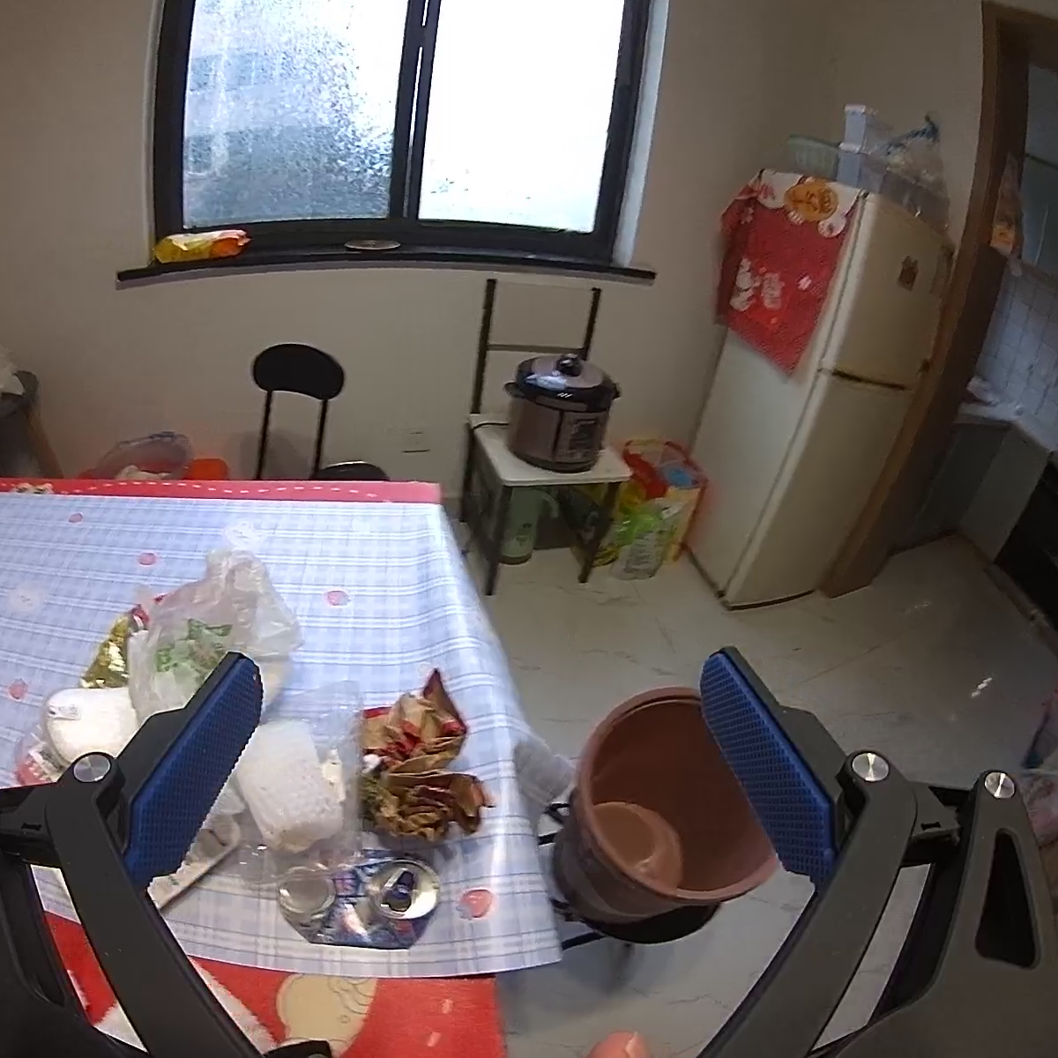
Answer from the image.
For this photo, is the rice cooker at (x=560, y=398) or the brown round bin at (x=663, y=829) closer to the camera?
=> the brown round bin
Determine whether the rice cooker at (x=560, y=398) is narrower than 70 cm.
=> yes
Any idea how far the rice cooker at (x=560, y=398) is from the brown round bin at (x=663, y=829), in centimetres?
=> 99.1 cm
